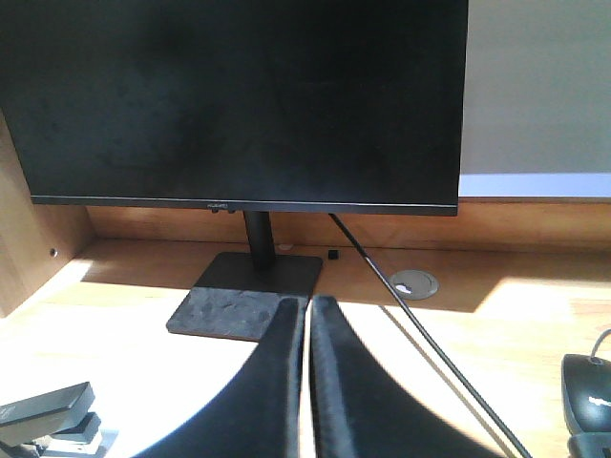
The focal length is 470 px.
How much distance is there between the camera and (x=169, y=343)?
0.583 metres

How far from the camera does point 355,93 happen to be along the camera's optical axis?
45.5 centimetres

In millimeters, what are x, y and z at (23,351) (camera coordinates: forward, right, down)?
(604, -361, 178)

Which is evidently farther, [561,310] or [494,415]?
[561,310]

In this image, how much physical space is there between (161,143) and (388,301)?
341 mm

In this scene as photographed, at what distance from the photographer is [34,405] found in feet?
1.393

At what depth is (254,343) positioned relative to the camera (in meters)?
0.566

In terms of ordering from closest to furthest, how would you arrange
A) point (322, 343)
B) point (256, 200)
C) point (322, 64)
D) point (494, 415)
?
point (322, 343) → point (494, 415) → point (322, 64) → point (256, 200)

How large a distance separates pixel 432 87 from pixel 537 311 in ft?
1.025

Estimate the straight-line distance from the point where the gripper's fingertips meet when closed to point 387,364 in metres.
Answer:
0.432

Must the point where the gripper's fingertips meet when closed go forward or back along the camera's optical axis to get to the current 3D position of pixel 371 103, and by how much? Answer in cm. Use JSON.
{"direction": "forward", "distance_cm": 33.5}

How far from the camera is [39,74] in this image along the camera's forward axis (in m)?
0.536

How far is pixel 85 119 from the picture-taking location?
0.547m

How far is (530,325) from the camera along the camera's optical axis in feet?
1.800

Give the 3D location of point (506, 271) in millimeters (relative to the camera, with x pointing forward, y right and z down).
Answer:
(641, 269, 81)

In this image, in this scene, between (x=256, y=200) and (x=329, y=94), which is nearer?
(x=329, y=94)

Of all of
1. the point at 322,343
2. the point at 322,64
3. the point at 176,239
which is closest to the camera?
the point at 322,343

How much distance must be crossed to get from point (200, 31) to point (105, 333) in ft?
1.308

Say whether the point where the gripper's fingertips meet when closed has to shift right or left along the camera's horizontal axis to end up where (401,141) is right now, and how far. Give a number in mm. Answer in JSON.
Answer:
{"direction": "right", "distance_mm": 92}

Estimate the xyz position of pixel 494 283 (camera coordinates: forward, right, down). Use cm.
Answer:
(62.1, 24.4, 9.4)

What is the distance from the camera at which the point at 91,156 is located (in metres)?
0.567

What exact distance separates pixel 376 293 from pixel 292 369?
56.1 centimetres

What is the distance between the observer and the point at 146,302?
0.665m

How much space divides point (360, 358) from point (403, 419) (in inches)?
0.78

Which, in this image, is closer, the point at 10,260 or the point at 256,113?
the point at 256,113

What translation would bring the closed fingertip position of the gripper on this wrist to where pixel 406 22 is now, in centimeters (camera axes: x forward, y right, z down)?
(29.8, 8.7, -19.7)

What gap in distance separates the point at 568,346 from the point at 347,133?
1.093ft
